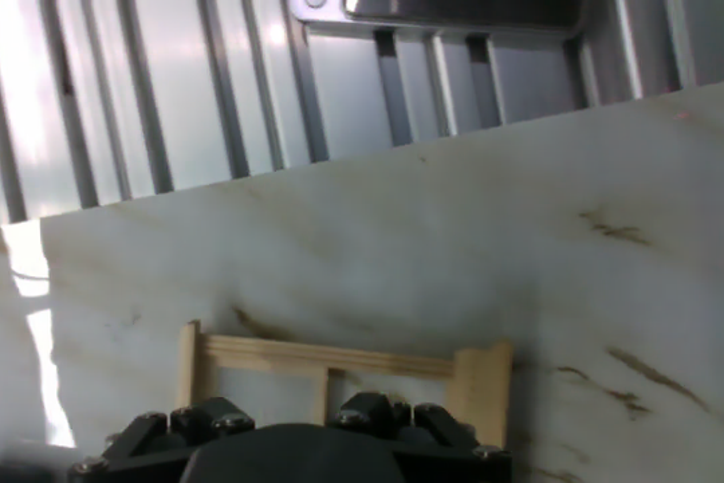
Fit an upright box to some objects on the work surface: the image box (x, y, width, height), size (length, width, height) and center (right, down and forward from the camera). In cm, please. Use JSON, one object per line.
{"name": "wooden frame", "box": [176, 321, 336, 126], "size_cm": [14.5, 4.4, 2.5], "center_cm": [-1.1, 6.0, 27.9]}

